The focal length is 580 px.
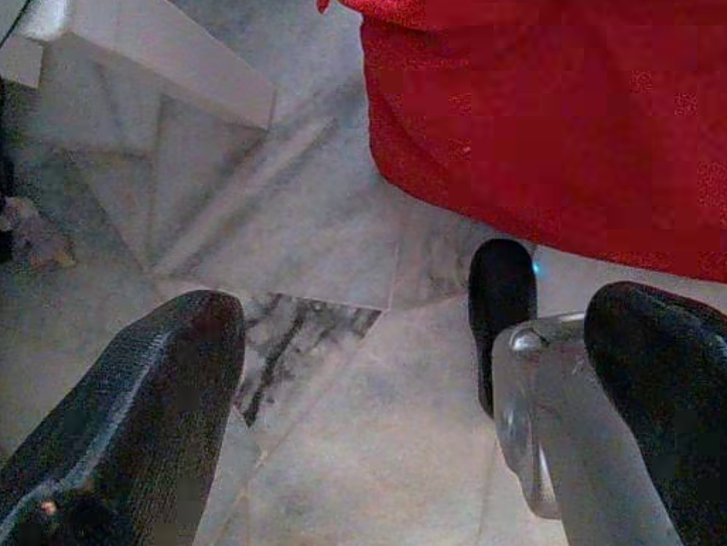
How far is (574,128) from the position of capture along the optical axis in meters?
0.348

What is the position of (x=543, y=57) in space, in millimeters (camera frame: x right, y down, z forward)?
(101, -121, 317)

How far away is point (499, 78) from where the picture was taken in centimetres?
33.6

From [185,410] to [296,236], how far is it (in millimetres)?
583

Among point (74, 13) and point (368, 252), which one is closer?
point (74, 13)

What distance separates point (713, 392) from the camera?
6.7 cm

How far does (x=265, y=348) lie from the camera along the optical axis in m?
0.669

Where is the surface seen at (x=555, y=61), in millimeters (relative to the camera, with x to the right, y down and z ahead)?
(108, -119, 317)

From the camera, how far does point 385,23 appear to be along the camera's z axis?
31.5 cm

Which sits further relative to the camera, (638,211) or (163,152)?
(163,152)

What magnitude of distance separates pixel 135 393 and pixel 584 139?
34.5cm

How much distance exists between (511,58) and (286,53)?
38.2 cm

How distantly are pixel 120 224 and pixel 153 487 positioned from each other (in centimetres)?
68.7

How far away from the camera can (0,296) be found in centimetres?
73.7

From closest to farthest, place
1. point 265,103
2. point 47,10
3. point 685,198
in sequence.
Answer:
point 47,10, point 685,198, point 265,103

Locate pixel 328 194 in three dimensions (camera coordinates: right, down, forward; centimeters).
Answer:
(-3.8, -8.7, 64.3)

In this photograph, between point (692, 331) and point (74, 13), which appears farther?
point (74, 13)

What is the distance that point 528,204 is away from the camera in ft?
1.452

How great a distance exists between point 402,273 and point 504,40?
0.348 metres

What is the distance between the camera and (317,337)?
656mm

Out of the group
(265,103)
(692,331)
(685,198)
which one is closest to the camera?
(692,331)

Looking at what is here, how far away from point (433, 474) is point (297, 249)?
296mm

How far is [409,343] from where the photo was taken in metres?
0.637
